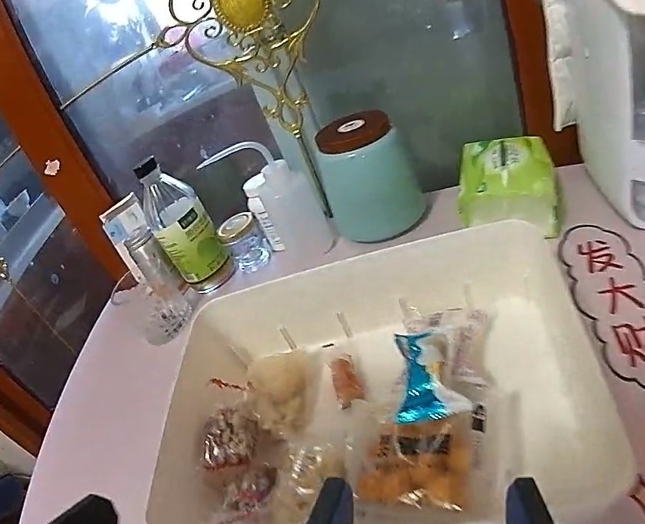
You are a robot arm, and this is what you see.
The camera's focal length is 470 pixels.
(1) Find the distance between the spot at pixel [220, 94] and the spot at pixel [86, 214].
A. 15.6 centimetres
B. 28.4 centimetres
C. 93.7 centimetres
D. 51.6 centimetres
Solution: B
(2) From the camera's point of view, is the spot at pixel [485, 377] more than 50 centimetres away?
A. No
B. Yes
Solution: A
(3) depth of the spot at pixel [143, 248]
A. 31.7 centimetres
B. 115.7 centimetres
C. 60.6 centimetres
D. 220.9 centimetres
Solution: C
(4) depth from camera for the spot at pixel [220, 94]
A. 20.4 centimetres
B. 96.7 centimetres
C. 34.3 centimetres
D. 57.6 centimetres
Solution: D
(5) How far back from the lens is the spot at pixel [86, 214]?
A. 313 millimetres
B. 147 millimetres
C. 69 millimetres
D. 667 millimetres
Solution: D
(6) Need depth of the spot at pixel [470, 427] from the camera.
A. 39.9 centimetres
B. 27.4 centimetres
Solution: B
